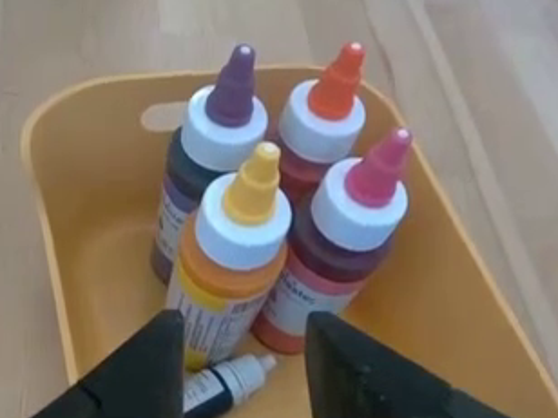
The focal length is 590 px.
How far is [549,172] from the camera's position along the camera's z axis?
14.35 inches

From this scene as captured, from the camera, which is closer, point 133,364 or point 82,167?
point 133,364

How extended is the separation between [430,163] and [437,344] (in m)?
0.143

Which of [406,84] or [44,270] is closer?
[44,270]

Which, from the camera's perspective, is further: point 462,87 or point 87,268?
point 462,87

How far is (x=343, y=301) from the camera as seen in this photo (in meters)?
0.214

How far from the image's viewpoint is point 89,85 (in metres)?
0.204

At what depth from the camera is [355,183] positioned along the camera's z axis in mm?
180

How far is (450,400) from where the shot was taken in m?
0.073

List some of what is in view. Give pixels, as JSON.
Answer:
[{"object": "yellow tray", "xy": [66, 268]}]

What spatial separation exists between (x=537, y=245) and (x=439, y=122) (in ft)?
0.294

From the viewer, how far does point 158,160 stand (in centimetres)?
24.4

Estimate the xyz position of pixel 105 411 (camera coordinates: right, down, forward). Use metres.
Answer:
(-0.020, 0.024, 0.064)

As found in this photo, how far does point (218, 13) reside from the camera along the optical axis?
14.65 inches

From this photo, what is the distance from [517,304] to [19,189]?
9.67 inches

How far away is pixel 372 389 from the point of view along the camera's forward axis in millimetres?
76

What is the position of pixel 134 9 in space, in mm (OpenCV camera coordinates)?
(-88, -121, 355)

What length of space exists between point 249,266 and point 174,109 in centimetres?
8.4
